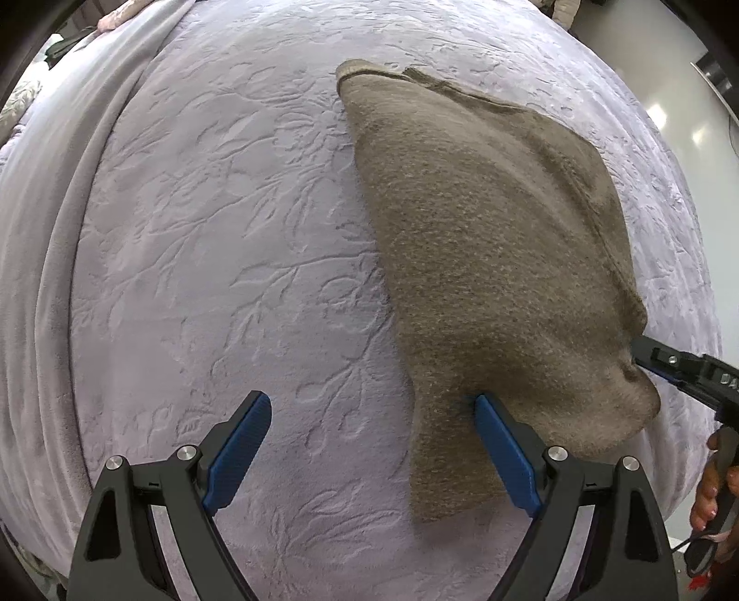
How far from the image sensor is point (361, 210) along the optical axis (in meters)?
0.167

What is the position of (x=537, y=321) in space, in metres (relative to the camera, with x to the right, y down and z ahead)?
(0.082, 0.004, 0.122)

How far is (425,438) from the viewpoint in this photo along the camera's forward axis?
11.7cm

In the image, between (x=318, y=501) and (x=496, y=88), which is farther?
(x=496, y=88)

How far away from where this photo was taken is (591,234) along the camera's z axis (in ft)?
0.508

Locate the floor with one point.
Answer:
[683,101]

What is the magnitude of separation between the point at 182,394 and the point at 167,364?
0.065 feet

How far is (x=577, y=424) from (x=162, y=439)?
24.0 cm

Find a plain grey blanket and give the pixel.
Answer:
(41, 241)

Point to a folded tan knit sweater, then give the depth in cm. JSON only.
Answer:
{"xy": [489, 258], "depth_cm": 12.3}

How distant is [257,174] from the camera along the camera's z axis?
168mm

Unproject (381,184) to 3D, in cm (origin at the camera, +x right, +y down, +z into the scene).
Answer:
(0.5, -6.5, 13.2)

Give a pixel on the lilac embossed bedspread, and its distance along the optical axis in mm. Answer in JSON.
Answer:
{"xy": [221, 241], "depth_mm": 156}

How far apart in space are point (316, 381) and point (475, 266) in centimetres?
9.5

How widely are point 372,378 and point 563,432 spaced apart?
11.0 centimetres

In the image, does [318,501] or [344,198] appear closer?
[318,501]

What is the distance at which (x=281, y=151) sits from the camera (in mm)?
173

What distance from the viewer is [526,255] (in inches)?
5.07

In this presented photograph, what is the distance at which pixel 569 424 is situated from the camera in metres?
0.121

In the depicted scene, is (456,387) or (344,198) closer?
(456,387)

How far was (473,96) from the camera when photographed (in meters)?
0.170
